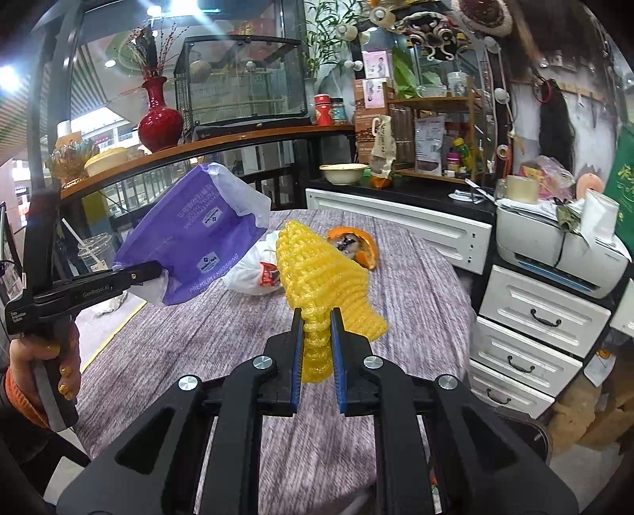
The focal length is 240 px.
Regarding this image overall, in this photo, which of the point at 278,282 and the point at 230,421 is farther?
the point at 278,282

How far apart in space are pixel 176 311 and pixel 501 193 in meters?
0.786

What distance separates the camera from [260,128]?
3.030ft

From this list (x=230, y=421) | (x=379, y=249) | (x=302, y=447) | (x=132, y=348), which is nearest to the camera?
(x=230, y=421)

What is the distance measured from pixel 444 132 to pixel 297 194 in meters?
1.153

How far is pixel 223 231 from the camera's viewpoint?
0.220 m

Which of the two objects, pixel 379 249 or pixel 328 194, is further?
pixel 328 194

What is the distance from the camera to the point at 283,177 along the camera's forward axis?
1.655m

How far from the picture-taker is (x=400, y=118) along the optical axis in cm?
83.5

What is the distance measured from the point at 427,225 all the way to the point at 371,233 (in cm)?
24.2

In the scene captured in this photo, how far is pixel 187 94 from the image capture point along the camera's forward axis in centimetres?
73.9

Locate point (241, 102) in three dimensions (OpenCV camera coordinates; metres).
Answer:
(-0.414, -0.830, 1.080)

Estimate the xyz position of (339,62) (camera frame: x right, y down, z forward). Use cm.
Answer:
(12.3, -111.1, 106.9)

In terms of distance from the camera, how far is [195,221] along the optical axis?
202 millimetres

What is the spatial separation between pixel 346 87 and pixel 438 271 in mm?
1236

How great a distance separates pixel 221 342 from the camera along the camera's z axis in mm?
279

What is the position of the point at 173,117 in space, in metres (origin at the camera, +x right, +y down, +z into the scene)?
(-0.644, -0.620, 0.816)

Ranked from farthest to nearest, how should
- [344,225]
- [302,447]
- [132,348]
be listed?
[344,225], [132,348], [302,447]

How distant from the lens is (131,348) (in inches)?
10.31

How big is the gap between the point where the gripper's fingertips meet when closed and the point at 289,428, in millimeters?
127

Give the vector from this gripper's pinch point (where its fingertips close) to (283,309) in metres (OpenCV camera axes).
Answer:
(-0.050, 0.037, 0.204)

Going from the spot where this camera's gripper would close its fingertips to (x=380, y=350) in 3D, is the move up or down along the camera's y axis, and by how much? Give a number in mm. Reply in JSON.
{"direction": "down", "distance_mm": 68}

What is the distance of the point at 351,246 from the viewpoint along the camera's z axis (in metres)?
0.402

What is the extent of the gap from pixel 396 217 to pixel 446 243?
18.4 cm

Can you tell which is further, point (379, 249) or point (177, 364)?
point (379, 249)

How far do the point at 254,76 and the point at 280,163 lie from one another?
654 mm

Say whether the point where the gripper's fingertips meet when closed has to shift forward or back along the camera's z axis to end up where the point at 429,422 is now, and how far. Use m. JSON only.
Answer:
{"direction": "back", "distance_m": 0.074}
